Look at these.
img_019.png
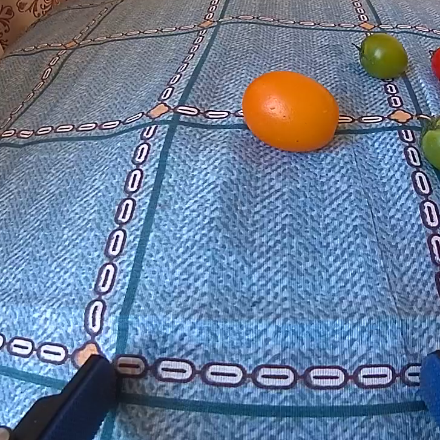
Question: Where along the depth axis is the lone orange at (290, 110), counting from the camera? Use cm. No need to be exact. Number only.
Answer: 15

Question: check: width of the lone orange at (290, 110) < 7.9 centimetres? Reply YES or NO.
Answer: YES.

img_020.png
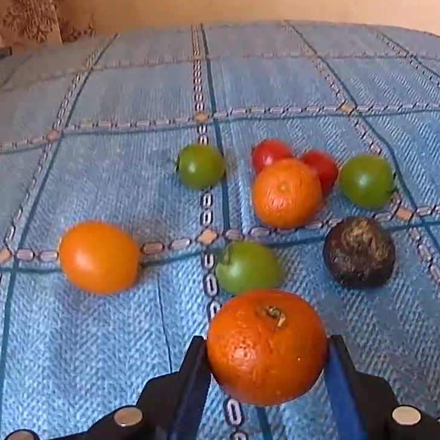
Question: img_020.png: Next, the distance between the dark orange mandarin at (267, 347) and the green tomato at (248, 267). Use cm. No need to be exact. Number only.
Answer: 7

